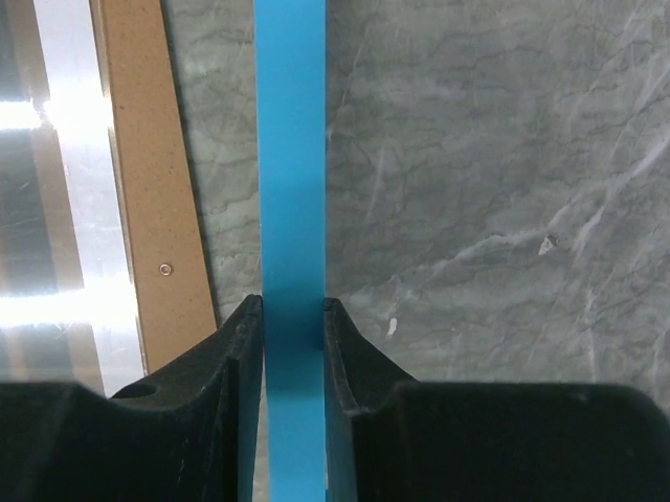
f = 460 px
Comparing how far the surface at (146, 392) and the surface at (113, 149) are from the camera, the nearer is the surface at (146, 392).
Of the surface at (666, 122) and the surface at (233, 33), the camera is farther from the surface at (666, 122).
The range from the camera to the surface at (458, 48) is 16.6cm.
Seen from the camera, the surface at (404, 200) lies at a depth of 17.9cm.
